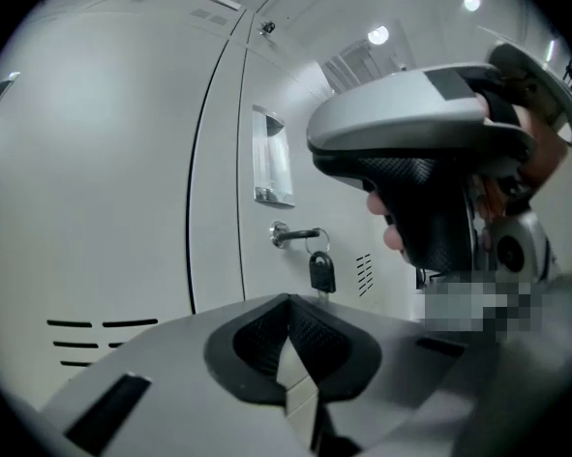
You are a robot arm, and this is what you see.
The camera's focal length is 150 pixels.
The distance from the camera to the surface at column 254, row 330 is 73 millimeters.
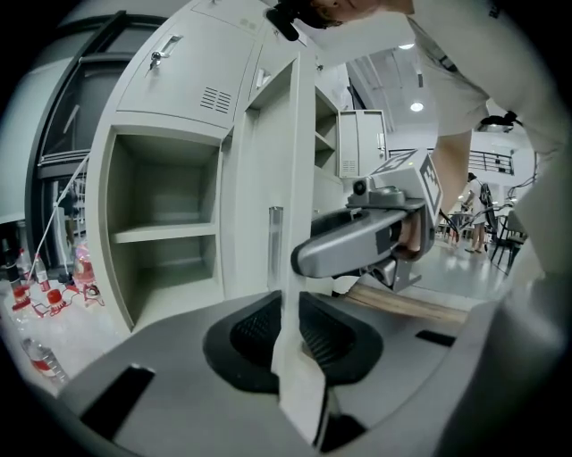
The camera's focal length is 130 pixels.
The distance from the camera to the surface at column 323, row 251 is 84 millimeters.
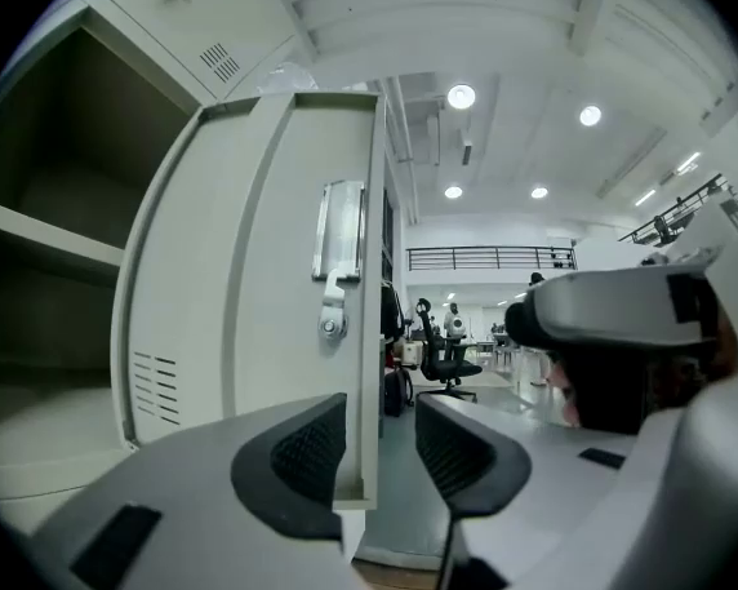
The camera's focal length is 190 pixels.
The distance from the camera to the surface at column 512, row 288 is 4834 millimeters.
